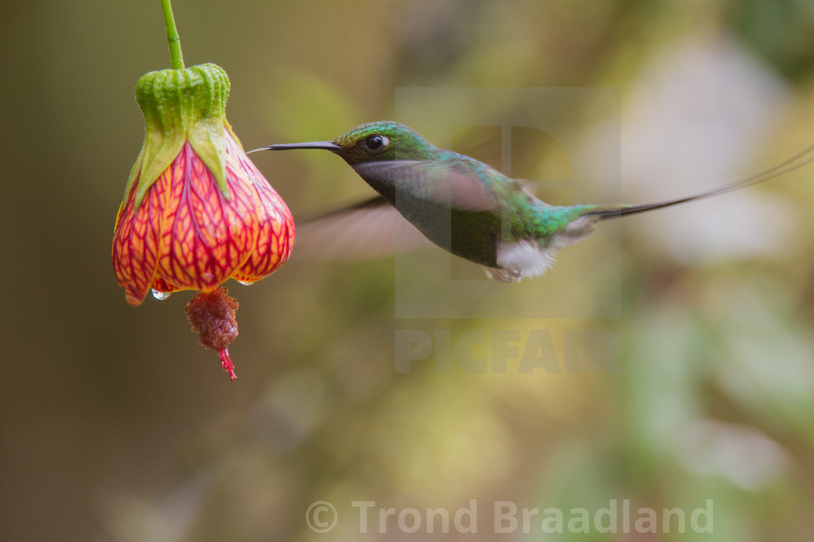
Prompt: The hanging flower at [195, 195] is how far from the camera? Answer in a sentence.
Response: The range from the camera to the hanging flower at [195, 195] is 18 cm.

Prompt: How far from point [130, 262] is point [490, 244]? Answer in a sentence.
Response: Point [490, 244] and point [130, 262] sit about 6 cm from each other.

Prompt: Tell me the distance from the viewpoint to point [203, 114]. Answer in a sentence.
Response: The distance between the camera and point [203, 114] comes out to 19 cm.

